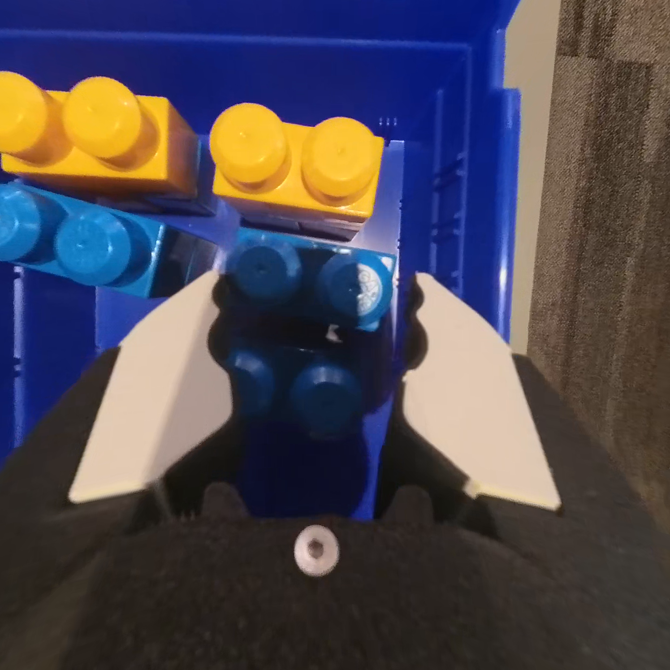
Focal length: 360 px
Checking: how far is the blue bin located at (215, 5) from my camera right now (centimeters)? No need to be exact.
11 centimeters

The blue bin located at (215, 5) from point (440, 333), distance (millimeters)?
132 millimeters

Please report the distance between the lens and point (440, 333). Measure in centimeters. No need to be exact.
10 centimeters

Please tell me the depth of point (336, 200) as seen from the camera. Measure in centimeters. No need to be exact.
13 centimeters

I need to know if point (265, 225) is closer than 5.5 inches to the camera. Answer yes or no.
no

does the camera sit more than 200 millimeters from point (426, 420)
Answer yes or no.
no

